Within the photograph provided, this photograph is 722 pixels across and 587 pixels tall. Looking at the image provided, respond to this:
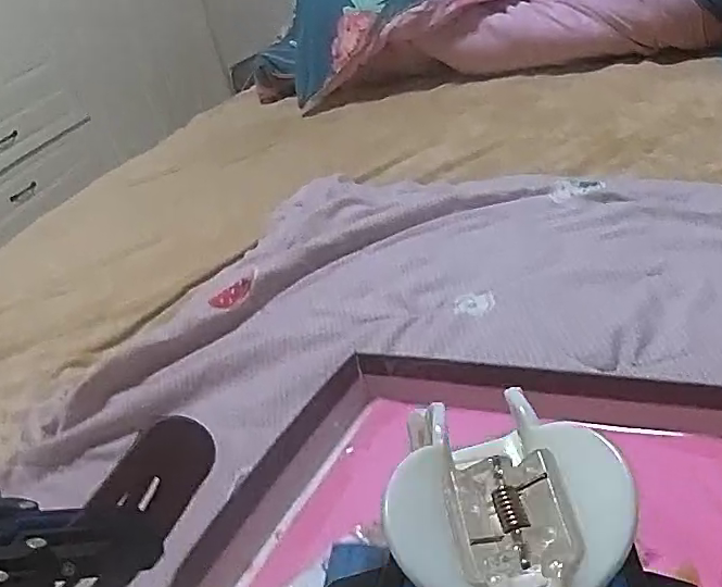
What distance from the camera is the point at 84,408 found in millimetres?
541

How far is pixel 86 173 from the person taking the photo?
241.3 cm

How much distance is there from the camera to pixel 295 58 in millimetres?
1429

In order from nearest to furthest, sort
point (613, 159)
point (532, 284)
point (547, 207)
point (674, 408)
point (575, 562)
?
point (575, 562), point (674, 408), point (532, 284), point (547, 207), point (613, 159)

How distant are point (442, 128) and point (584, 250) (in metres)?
0.537

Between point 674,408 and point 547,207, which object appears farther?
point 547,207

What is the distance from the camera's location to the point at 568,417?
1.293 feet

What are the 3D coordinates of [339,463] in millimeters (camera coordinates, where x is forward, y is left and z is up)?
(425, 16, -109)

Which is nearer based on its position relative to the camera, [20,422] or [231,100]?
[20,422]

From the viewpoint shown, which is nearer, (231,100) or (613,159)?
(613,159)

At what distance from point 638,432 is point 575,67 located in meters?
1.031

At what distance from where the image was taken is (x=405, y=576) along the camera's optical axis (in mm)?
97

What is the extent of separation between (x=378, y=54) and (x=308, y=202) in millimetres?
643

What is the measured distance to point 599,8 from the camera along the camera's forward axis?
1135 mm

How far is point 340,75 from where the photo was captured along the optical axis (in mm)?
1360

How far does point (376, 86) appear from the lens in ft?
4.587

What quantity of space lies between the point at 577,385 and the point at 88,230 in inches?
39.51

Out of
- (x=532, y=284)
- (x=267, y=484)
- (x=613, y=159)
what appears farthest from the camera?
(x=613, y=159)

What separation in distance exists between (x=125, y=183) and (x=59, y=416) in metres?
0.931

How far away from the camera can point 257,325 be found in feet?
1.939

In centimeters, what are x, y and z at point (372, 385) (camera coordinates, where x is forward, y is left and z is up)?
(46.8, -0.8, -6.4)

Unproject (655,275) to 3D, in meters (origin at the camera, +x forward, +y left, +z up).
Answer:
(0.497, -0.234, 0.017)

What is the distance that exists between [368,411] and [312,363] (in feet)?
0.248
